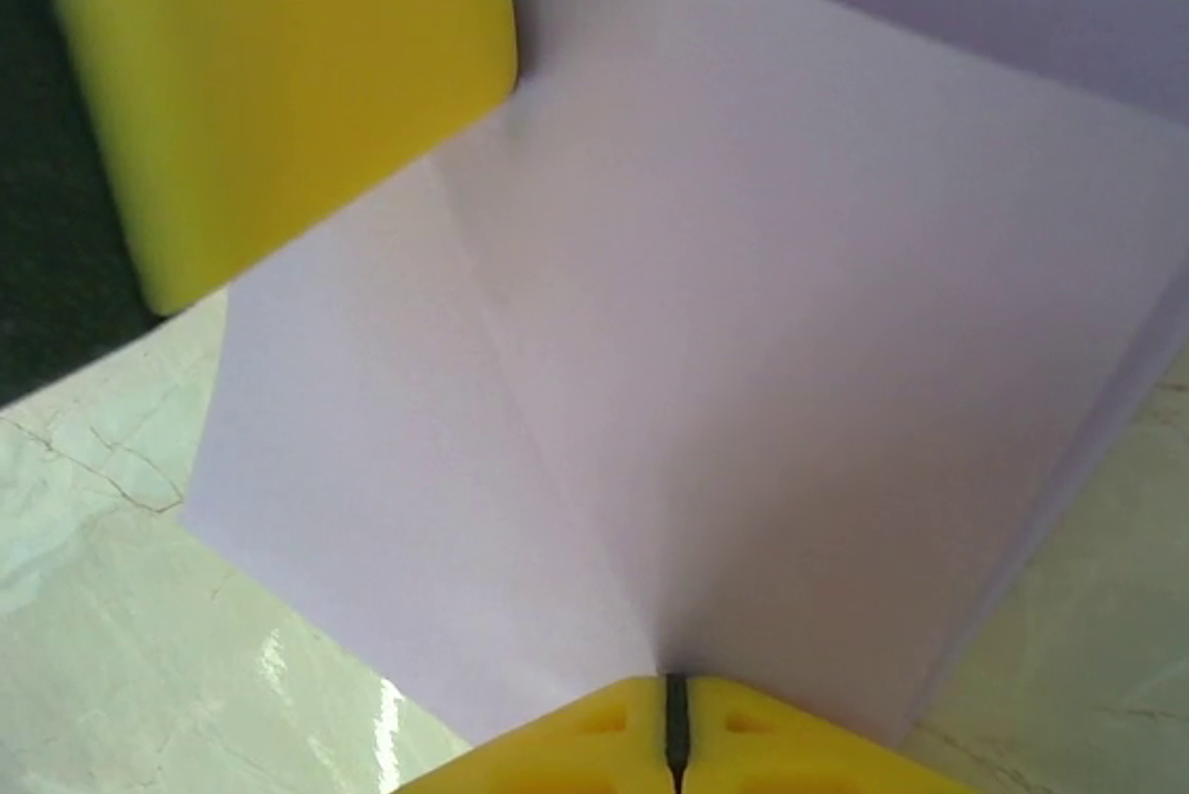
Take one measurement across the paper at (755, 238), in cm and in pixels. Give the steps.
True size ~ 5.9 cm
Opposite edges: (528, 79), (1086, 470)
Size in pixels = sqrt((1086 - 528)**2 + (470 - 79)**2) = 681 px
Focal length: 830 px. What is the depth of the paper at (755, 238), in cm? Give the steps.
Depth = focal length * true size / size in pixels = 830 * 5.9 / 681 = 7.2 cm
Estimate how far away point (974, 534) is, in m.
0.07
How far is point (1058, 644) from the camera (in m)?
0.07
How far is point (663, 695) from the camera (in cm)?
8.5
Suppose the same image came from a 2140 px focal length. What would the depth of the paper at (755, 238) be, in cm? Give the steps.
Depth = focal length * true size / size in pixels = 2140 * 5.9 / 681 = 18.5 cm
